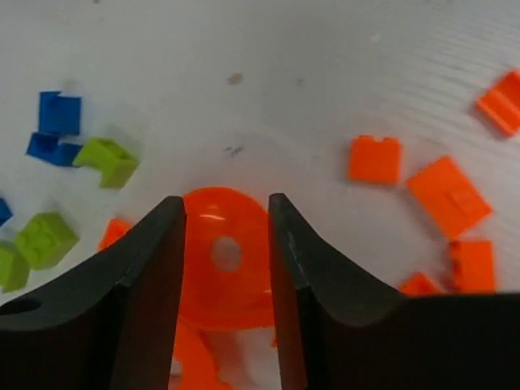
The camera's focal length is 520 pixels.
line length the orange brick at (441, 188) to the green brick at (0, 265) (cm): 16.8
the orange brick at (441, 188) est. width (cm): 2.2
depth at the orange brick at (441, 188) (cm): 15.8
